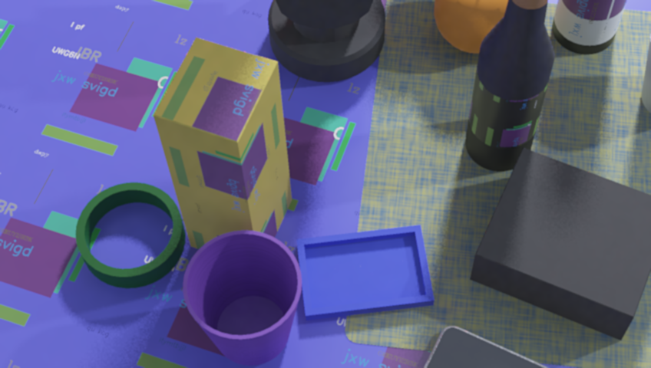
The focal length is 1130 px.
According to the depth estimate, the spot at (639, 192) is 37.1 in from the camera.
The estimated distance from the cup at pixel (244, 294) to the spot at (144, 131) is 7.7 in.
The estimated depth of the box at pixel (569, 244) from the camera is 36.2 in.
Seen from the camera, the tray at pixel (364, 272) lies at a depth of 37.9 in.
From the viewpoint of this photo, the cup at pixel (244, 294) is 37.4 in away.
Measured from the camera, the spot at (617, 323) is 35.7 in away.
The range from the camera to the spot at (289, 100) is 41.6 in.
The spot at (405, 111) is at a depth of 41.2 in.
